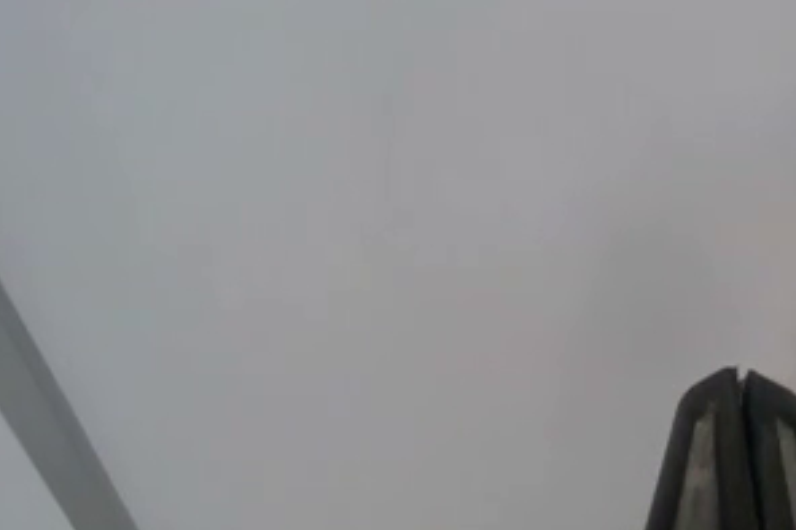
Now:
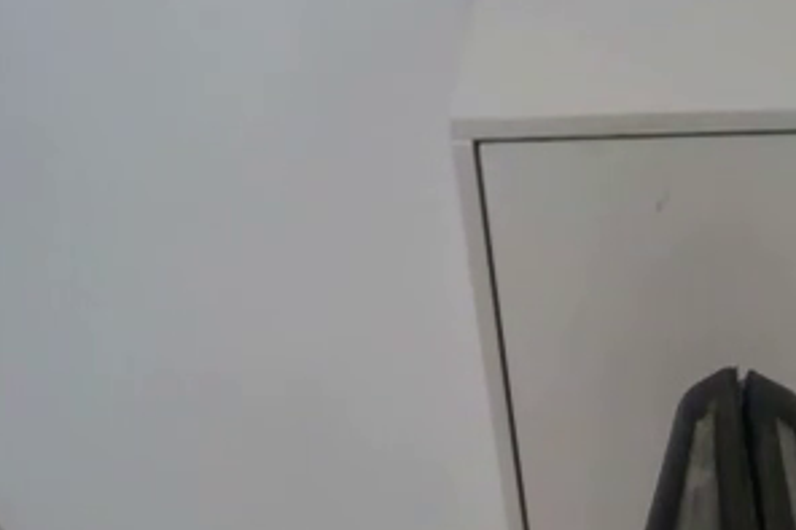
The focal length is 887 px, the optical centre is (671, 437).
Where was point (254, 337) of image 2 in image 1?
[527, 469]
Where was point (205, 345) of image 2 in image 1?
[475, 478]
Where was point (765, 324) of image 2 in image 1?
out of view
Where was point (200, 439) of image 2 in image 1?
out of view
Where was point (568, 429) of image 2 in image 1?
out of view
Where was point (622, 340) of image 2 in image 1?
out of view
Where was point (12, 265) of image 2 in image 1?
[294, 409]
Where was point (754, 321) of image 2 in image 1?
out of view
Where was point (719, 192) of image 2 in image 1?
out of view
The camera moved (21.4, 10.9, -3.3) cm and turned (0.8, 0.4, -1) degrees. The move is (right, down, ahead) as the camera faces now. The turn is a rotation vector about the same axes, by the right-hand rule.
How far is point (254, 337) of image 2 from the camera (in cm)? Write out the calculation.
Match in image 1: (527, 469)
Lens distortion: small
Corrected for the turn = (527, 469) rotated by (-0.8, -0.4, 1) degrees = (520, 479)
Disparity in x = 520 - 254 = 266 px
Pixels from centre = 520 - 671 = -151 px
Depth = (focal length * move right - pixels from centre * move ahead) / disparity = (887 * 21.4 - (-151) * (-3.3)) / 266 = (18981.8 - 498.3) / 266 = 18483.5 / 266 = 69.5 cm
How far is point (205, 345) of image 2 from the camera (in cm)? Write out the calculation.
Match in image 1: (475, 478)
Lens distortion: small
Corrected for the turn = (475, 478) rotated by (-0.8, -0.4, 1) degrees = (468, 487)
Disparity in x = 468 - 205 = 263 px
Pixels from centre = 468 - 671 = -203 px
Depth = (focal length * move right - pixels from centre * move ahead) / disparity = (887 * 21.4 - (-203) * (-3.3)) / 263 = (18981.8 - 669.9) / 263 = 18311.9 / 263 = 69.6 cm
